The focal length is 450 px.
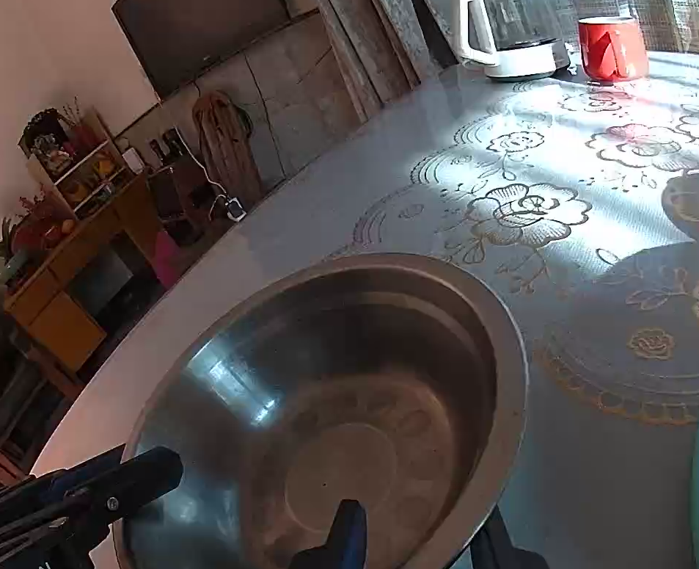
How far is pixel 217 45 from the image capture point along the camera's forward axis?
1.578m

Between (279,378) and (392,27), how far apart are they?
3.398ft

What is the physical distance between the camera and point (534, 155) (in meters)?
0.362

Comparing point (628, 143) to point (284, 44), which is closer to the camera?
point (628, 143)

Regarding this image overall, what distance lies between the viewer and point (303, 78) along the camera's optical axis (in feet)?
4.943

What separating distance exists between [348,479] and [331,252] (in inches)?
8.18

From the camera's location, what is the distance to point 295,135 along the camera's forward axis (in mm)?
1704

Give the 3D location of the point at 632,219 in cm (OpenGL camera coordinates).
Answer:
(17.4, 5.0, -24.4)

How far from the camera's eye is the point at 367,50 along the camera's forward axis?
3.860ft

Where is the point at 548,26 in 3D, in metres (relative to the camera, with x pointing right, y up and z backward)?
(0.267, 0.407, -0.552)

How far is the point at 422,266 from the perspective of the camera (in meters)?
0.186

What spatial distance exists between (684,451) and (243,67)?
1.843 metres

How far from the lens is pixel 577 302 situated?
20.8 cm

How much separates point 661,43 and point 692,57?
13.17 inches

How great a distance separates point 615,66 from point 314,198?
15.97 inches

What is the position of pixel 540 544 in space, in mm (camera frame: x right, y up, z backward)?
(64, -87, -125)

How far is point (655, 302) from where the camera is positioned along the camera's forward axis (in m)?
0.186

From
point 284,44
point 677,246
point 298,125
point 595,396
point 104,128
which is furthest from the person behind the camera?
point 104,128

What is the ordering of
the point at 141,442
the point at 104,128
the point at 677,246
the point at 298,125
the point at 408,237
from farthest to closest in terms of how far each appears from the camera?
the point at 104,128 → the point at 298,125 → the point at 408,237 → the point at 677,246 → the point at 141,442

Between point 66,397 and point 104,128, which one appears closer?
point 66,397

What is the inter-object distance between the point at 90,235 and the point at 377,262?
8.840 ft

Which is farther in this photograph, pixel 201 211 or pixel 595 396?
pixel 201 211

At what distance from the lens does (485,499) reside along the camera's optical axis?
99mm
